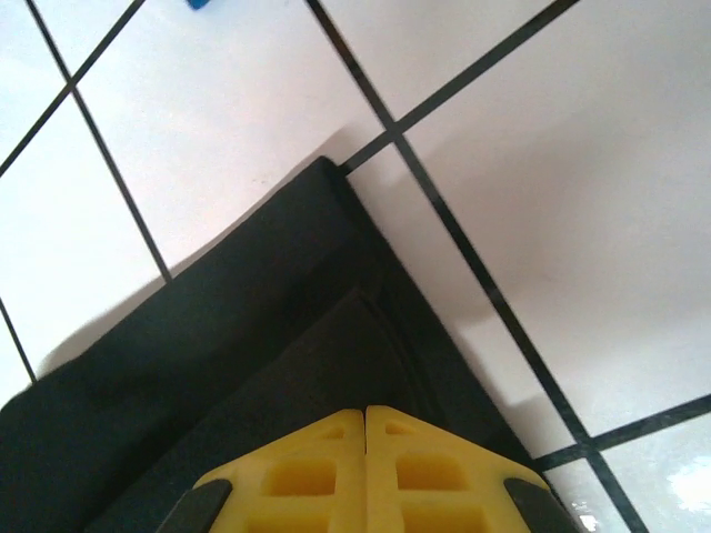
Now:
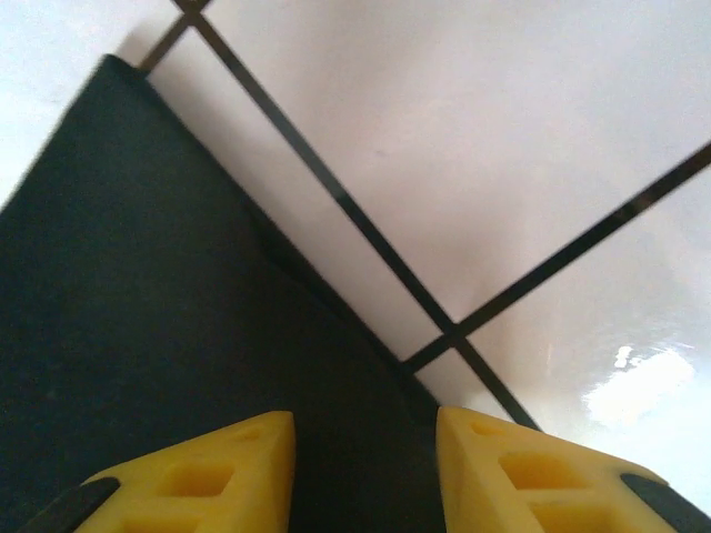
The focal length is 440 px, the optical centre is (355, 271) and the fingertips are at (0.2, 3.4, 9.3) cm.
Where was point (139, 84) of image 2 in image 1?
[339, 180]
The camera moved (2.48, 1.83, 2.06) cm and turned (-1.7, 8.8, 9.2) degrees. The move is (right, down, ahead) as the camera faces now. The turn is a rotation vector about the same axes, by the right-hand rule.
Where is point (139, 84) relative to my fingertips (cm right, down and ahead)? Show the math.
Same point in image 1: (339, 180)
Lens distortion: small
With the camera's turn undone = (339, 180) rotated by (1.7, -8.8, -9.2) degrees = (254, 174)
Disparity in x = 254 - 139 = 115 px
Pixels from centre = 254 - 355 = -101 px
Depth = (focal length * move right - pixels from centre * move ahead) / disparity = (440 * 2.48 - (-101) * 2.06) / 115 = (1091.2 - (-208.06)) / 115 = 1299.26 / 115 = 11.3 cm
Right of the camera = (x - centre x) * depth / focal length = (139 - 355) * 11.3 / 440 = -5.5 cm
Down from the camera = (y - centre y) * depth / focal length = (84 - 271) * 11.3 / 440 = -4.8 cm
From the fingertips = (right, down, depth) - fingertips = (-5.5, -4.8, 11.3) - (0.2, 3.4, 9.3) = (-5.7, -8.2, 2.0) cm
If I closed now, would that point be between the fingertips? no
